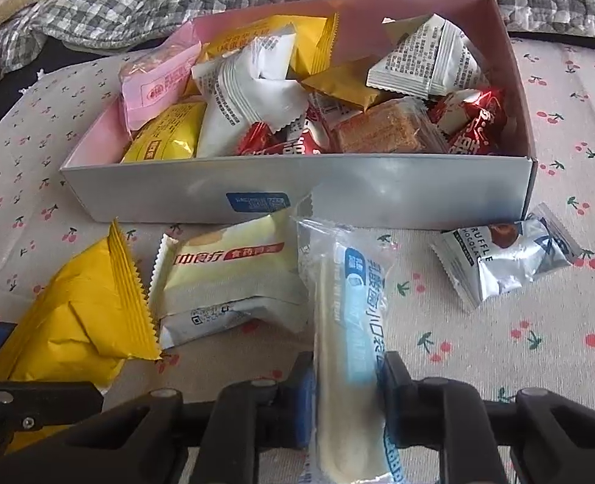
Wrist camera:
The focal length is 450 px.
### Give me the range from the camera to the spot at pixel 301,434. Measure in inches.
3.8 inches

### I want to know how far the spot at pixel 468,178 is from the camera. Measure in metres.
0.177 metres

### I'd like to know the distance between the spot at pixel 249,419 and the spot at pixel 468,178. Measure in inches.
5.4 inches

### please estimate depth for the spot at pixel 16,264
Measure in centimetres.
27.3 centimetres

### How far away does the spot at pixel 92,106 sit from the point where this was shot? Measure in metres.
0.385 metres

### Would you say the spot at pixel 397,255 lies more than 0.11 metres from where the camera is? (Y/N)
Y

